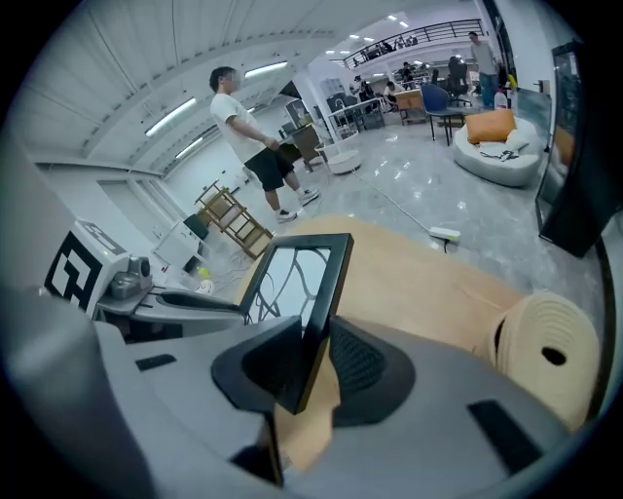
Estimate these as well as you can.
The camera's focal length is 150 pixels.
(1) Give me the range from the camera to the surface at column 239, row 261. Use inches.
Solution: It's 61.2 inches away.
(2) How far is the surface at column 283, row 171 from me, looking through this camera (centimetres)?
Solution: About 152.0 centimetres from the camera.
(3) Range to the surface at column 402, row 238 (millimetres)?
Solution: It's 329 millimetres away.
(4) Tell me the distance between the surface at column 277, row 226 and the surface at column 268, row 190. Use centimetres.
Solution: Roughly 43.5 centimetres in a straight line.
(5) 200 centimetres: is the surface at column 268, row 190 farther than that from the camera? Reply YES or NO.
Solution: NO.
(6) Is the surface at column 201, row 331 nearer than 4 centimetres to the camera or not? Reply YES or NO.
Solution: NO.
